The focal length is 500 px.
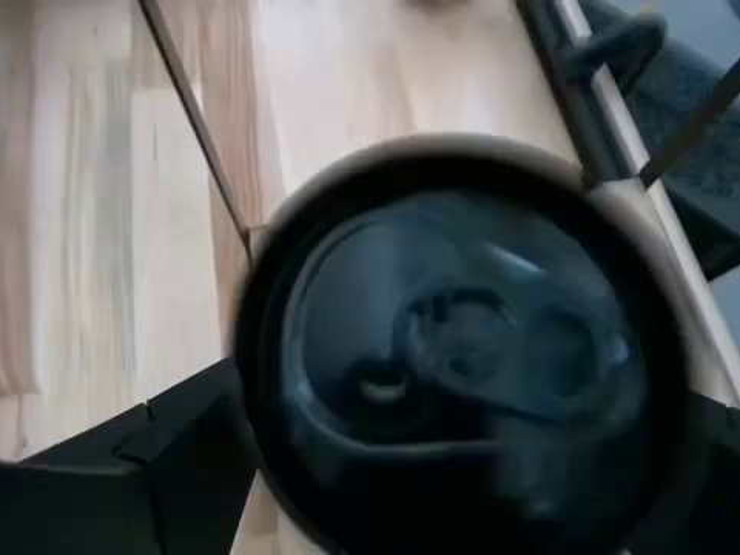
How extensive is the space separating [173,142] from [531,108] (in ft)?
0.746

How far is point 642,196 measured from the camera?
0.808ft

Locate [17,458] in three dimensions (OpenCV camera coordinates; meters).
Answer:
(-0.166, 0.085, 0.234)

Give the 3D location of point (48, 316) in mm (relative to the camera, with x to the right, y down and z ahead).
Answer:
(-169, 21, 262)

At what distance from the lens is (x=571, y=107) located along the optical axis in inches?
12.31

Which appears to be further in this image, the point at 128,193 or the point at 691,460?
the point at 128,193

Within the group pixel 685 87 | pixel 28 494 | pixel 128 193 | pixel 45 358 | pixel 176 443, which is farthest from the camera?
pixel 685 87

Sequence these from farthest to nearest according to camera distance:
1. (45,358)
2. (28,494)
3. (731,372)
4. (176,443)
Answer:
(45,358), (731,372), (176,443), (28,494)

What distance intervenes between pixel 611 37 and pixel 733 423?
30.5cm

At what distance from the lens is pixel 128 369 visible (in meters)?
0.253

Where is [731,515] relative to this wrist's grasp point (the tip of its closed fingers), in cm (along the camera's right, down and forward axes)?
(3.4, 1.1, -4.7)

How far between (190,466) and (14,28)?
1.283 feet

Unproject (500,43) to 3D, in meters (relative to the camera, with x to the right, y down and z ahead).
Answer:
(0.090, -0.162, 0.346)

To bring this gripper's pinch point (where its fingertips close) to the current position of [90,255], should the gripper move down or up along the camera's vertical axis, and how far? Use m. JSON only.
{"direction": "up", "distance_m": 0.031}

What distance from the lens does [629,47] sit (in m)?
0.312

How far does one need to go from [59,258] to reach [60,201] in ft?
0.120

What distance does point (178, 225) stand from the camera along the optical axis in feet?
0.933

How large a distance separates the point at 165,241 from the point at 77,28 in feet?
0.585

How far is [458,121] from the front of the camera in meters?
0.319

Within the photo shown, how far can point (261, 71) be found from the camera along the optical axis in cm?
32.9

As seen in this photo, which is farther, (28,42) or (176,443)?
(28,42)

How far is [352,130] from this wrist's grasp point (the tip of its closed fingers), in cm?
23.4

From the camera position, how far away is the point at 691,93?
685 mm

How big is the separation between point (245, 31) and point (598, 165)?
247 millimetres

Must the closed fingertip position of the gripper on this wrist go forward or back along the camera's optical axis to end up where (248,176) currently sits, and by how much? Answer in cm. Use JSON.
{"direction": "forward", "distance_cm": 19.0}

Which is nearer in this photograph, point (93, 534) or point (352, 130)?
point (93, 534)

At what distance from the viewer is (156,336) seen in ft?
0.851
